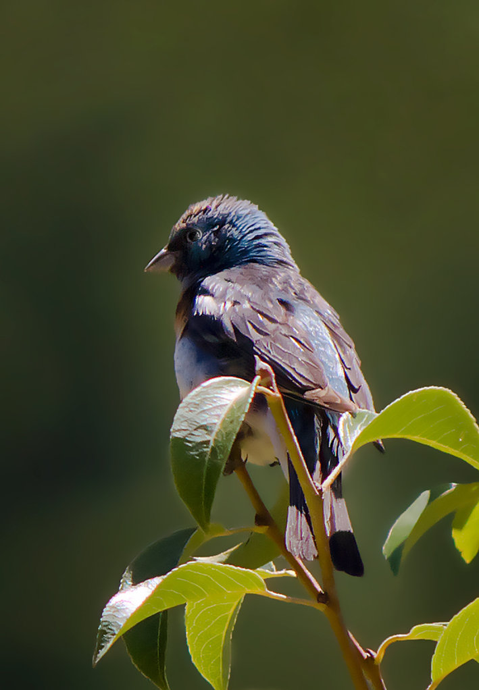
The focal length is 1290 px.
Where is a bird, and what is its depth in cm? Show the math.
Location: (272, 332)
Opposite edges: (203, 202), (360, 574)
Span in pixels = sqrt((360 - 203)^2 + (574 - 202)^2) = 404 px
Actual span: about 12.3 cm
Depth = focal length * actual span / span in pixels = 1290 * 12.3 / 404 = 39.3 cm
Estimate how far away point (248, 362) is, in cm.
37.6
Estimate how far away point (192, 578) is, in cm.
25.5
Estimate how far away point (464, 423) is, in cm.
25.5
